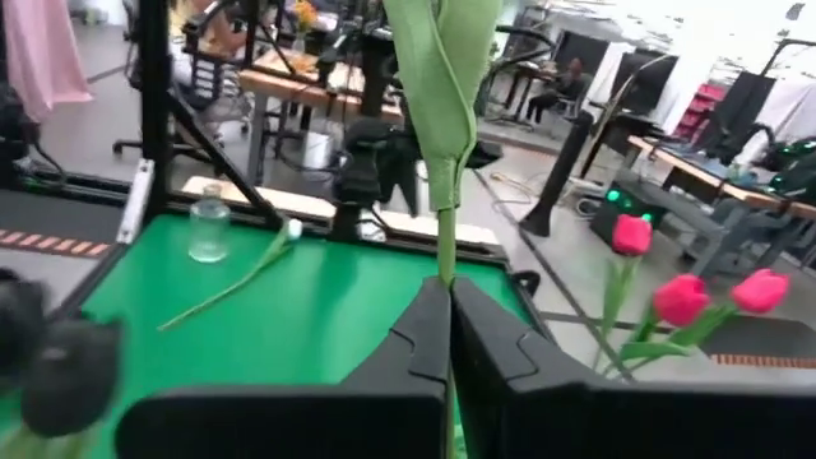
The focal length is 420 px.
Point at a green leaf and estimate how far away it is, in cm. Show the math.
Pixel: (635, 349)
Opposite edges: (621, 351), (687, 348)
Span in pixels = √((687 − 621)² + (351 − 348)²) = 66 px
True span ≈ 6.9 cm
Depth = focal length × true span ÷ span in pixels = 420 × 6.9 ÷ 66 = 43.9 cm
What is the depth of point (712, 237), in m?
3.060
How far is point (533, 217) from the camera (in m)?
3.367
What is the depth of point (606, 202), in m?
3.657
